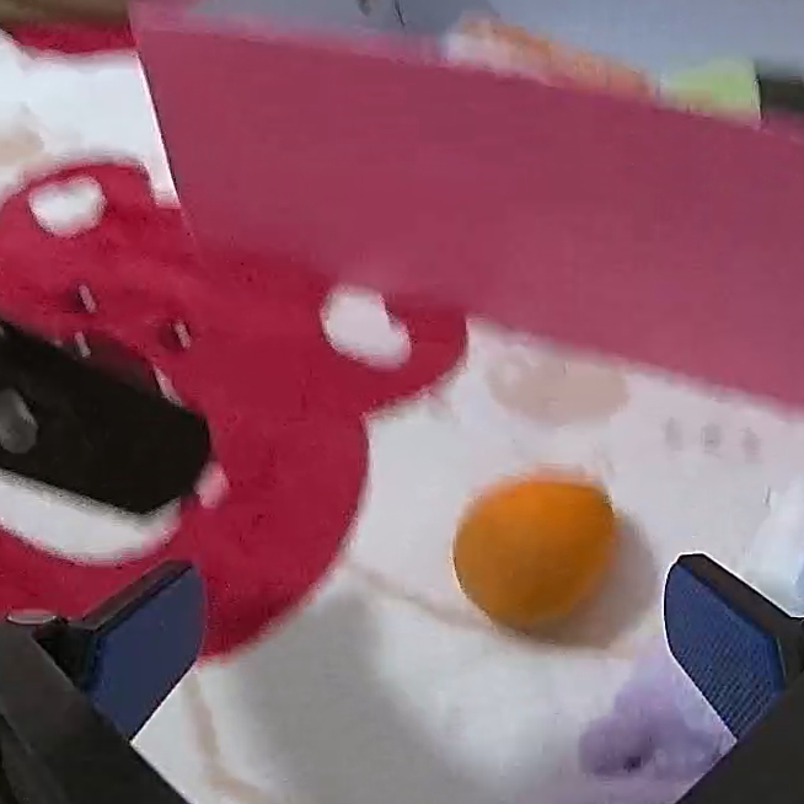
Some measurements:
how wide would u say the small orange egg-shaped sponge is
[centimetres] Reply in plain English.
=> Around 4 cm across.
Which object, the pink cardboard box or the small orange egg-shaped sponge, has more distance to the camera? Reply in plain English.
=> I think the pink cardboard box.
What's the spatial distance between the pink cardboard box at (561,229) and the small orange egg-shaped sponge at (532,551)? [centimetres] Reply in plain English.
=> Roughly 10 cm.
